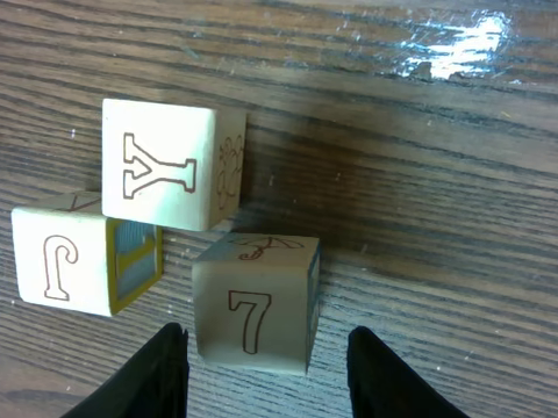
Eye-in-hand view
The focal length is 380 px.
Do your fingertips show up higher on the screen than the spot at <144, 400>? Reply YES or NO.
YES

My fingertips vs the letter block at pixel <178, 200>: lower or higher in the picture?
lower

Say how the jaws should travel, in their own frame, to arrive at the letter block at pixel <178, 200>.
left 0.024 m, up 0.034 m, forward 0.014 m

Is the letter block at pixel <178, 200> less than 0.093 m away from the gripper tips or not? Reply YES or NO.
YES

